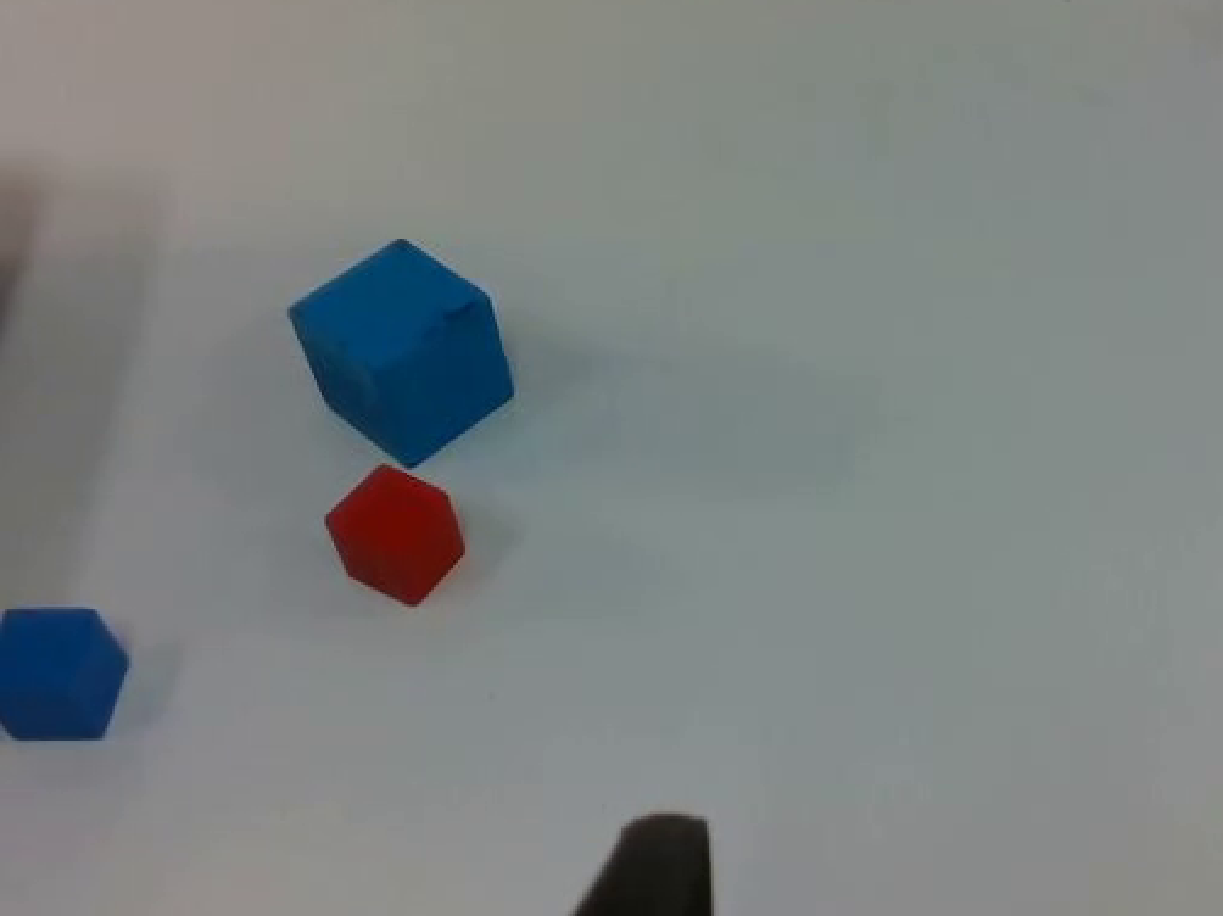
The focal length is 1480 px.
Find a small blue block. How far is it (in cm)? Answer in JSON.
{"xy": [59, 673], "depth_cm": 43.8}
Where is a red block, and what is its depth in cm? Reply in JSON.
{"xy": [393, 532], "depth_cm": 46.7}
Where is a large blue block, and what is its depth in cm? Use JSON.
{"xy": [405, 349], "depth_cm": 48.9}
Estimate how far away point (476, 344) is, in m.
0.514
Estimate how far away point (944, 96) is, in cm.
65.5
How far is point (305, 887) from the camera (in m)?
0.421
